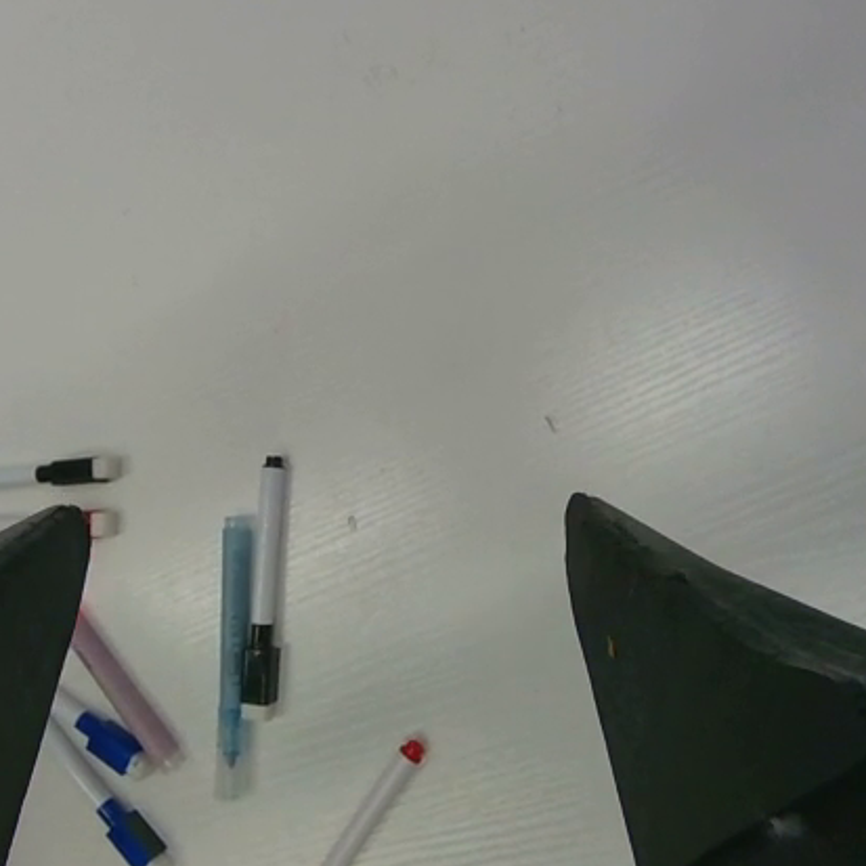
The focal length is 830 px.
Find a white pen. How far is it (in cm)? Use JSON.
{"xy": [261, 663], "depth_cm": 34.4}
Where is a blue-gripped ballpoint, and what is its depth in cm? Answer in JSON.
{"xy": [237, 533], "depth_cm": 35.7}
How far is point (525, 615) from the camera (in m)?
0.323
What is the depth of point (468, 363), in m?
0.339
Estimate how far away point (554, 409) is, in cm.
32.7
